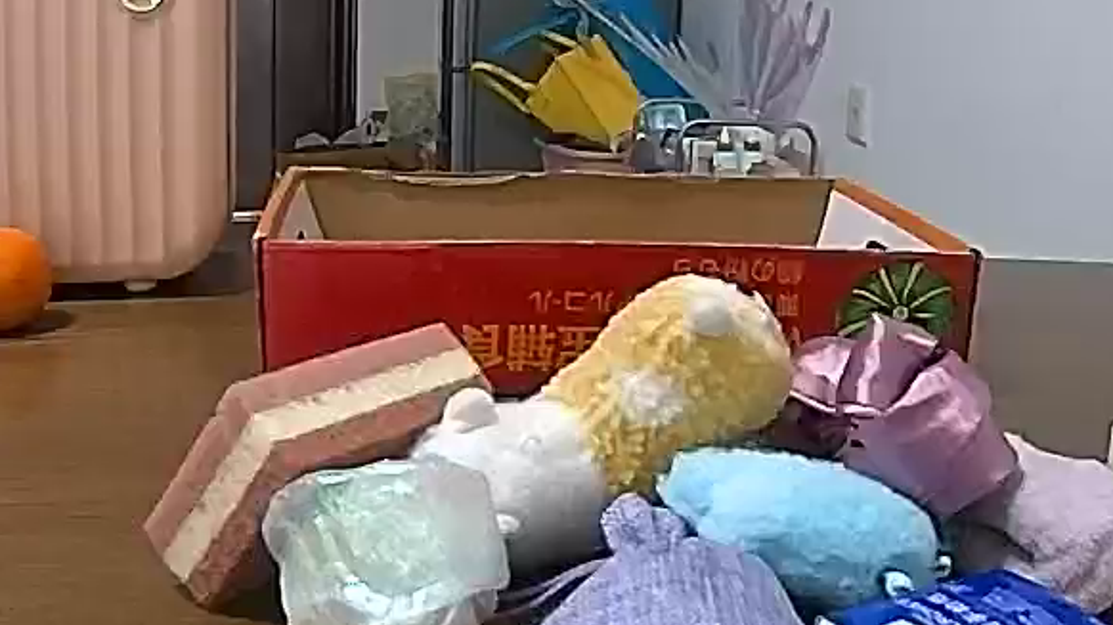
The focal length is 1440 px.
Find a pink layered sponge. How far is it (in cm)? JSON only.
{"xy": [295, 444], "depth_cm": 39.7}
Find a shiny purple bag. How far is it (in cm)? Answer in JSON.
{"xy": [897, 406], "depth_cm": 41.8}
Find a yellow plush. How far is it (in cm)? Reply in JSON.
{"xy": [677, 367], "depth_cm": 43.1}
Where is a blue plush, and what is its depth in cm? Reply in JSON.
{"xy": [802, 520], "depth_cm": 40.4}
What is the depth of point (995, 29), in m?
1.75
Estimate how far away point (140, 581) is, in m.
0.45
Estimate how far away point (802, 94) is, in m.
2.52
